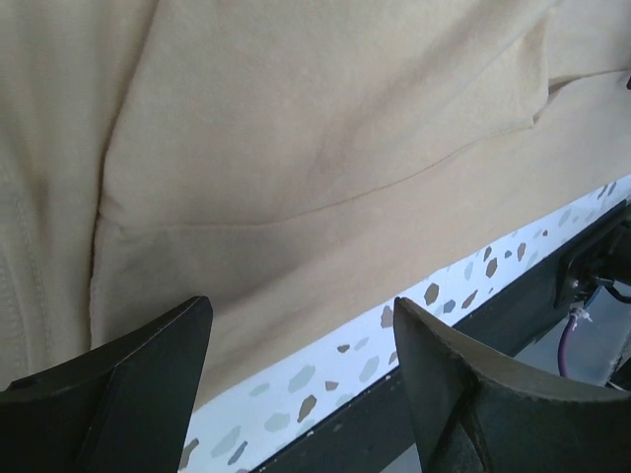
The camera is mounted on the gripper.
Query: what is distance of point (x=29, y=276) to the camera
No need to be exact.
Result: 0.12 m
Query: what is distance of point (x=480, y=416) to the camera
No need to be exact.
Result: 0.07 m
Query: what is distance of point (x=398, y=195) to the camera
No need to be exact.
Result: 0.20 m
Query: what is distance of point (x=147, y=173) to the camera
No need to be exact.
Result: 0.13 m
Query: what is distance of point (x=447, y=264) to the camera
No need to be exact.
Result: 0.26 m
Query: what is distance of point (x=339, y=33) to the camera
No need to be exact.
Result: 0.14 m
